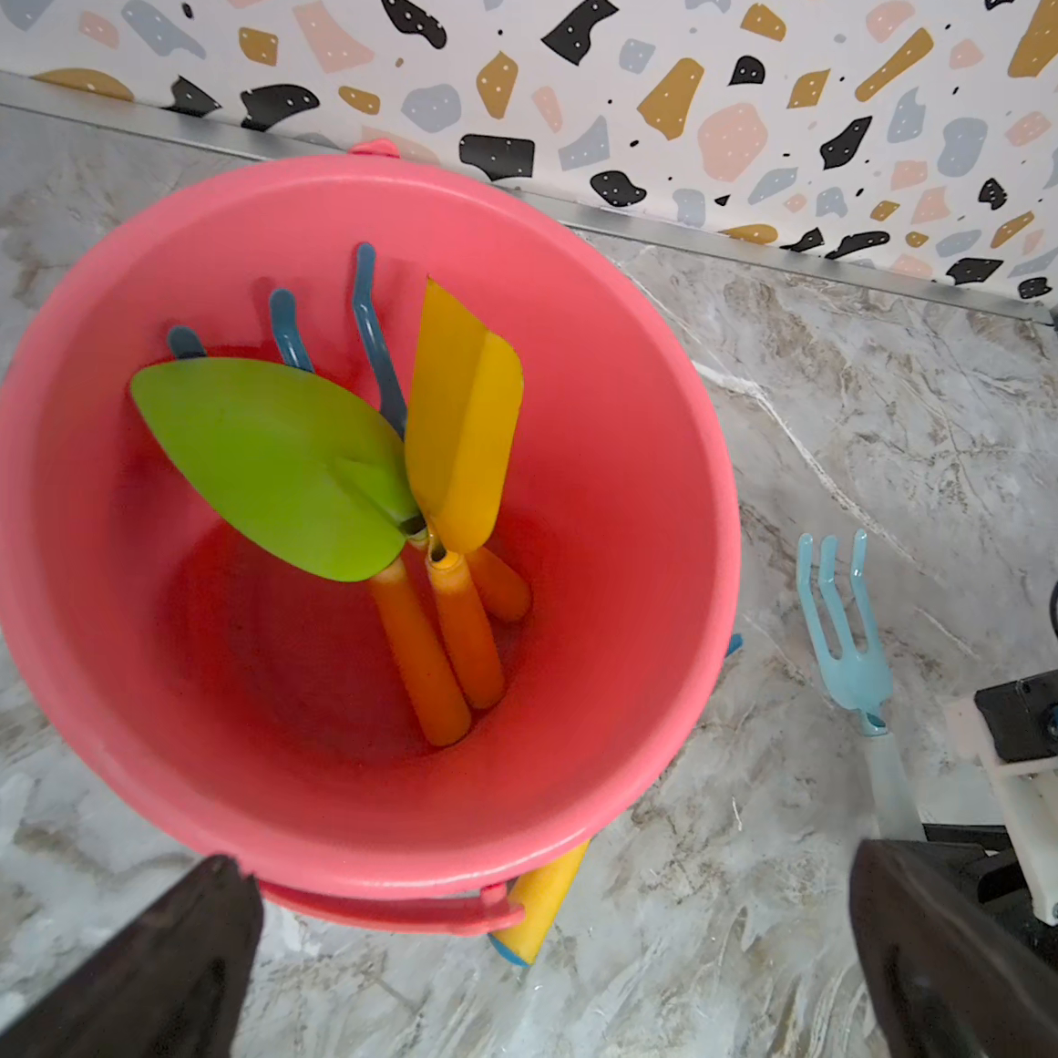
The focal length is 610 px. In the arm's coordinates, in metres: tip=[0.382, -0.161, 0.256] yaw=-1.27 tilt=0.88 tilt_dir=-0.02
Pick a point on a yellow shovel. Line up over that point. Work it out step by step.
Yellow shovel: pixel (463, 419)
Where the gripper would land: (462, 843)
Gap right in the picture ~ -0.002 m
Gap up in the picture ~ 0.120 m
Picture right, in the arm's axes = (cos(yaw), sin(yaw)) = (cos(-1.27), sin(-1.27)) = (0.296, -0.955)
Picture up, in the arm's axes = (-sin(yaw), cos(yaw)) = (0.955, 0.296)
Move = gap right * picture right + gap up * picture up = -0.002 * (0.296, -0.955) + 0.120 * (0.955, 0.296) = (0.114, 0.037) m
Goal = tip + move = (0.382, -0.161) + (0.114, 0.037) = (0.496, -0.124) m
Distance to move = sqrt(0.114**2 + 0.037**2) = 0.120 m
Lined up to begin with (within 0.02 m)? 0.120 >= 0.02, so no
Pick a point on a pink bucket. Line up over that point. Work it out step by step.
Pink bucket: pixel (598, 533)
Where the gripper would land: (462, 843)
Gap right in the picture ~ 0.073 m
Gap up in the picture ~ 0.111 m
Picture right, in the arm's axes = (cos(yaw), sin(yaw)) = (cos(-1.27), sin(-1.27)) = (0.296, -0.955)
Picture up, in the arm's axes = (-sin(yaw), cos(yaw)) = (0.955, 0.296)
Move = gap right * picture right + gap up * picture up = 0.073 * (0.296, -0.955) + 0.111 * (0.955, 0.296) = (0.128, -0.037) m
Goal = tip + move = (0.382, -0.161) + (0.128, -0.037) = (0.510, -0.198) m
Distance to move = sqrt(0.128**2 + (-0.037)**2) = 0.133 m
Lined up to begin with (within 0.02 m)? 0.133 >= 0.02, so no
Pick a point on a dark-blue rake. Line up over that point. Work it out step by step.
Dark-blue rake: pixel (373, 333)
Where the gripper would land: (462, 843)
Gap right in the picture ~ -0.033 m
Gap up in the picture ~ 0.166 m
Picture right, in the arm's axes = (cos(yaw), sin(yaw)) = (cos(-1.27), sin(-1.27)) = (0.296, -0.955)
Picture up, in the arm's axes = (-sin(yaw), cos(yaw)) = (0.955, 0.296)
Move = gap right * picture right + gap up * picture up = -0.033 * (0.296, -0.955) + 0.166 * (0.955, 0.296) = (0.149, 0.081) m
Goal = tip + move = (0.382, -0.161) + (0.149, 0.081) = (0.531, -0.080) m
Distance to move = sqrt(0.149**2 + 0.081**2) = 0.170 m
Lined up to begin with (within 0.02 m)? 0.170 >= 0.02, so no
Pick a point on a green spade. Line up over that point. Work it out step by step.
Green spade: pixel (276, 467)
Where the gripper would land: (462, 843)
Gap right in the picture ~ -0.059 m
Gap up in the picture ~ 0.106 m
Picture right, in the arm's axes = (cos(yaw), sin(yaw)) = (cos(-1.27), sin(-1.27)) = (0.296, -0.955)
Picture up, in the arm's axes = (-sin(yaw), cos(yaw)) = (0.955, 0.296)
Move = gap right * picture right + gap up * picture up = -0.059 * (0.296, -0.955) + 0.106 * (0.955, 0.296) = (0.084, 0.088) m
Goal = tip + move = (0.382, -0.161) + (0.084, 0.088) = (0.466, -0.073) m
Distance to move = sqrt(0.084**2 + 0.088**2) = 0.122 m
Lined up to begin with (within 0.02 m)? 0.122 >= 0.02, so no
